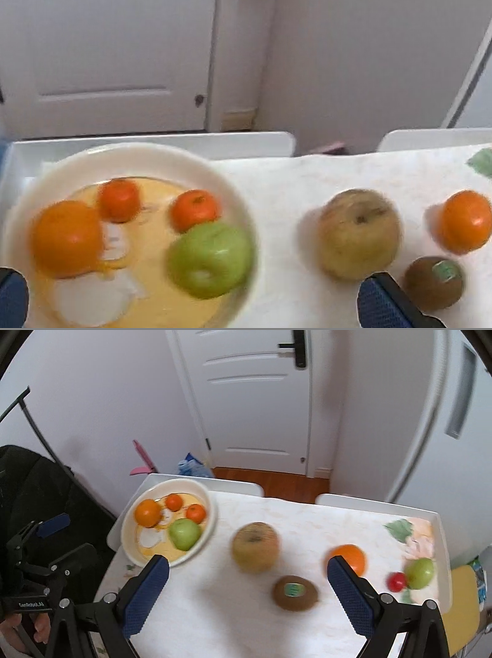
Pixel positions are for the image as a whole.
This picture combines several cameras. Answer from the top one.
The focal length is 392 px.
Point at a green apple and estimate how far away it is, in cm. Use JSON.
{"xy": [210, 259], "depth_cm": 24.9}
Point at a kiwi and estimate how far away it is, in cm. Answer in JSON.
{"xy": [434, 282], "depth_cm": 25.6}
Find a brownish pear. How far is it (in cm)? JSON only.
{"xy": [358, 233], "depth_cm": 26.3}
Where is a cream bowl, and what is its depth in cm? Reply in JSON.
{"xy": [230, 186], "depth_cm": 32.0}
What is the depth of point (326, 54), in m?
0.862
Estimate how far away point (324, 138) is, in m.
0.913
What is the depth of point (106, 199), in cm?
30.3
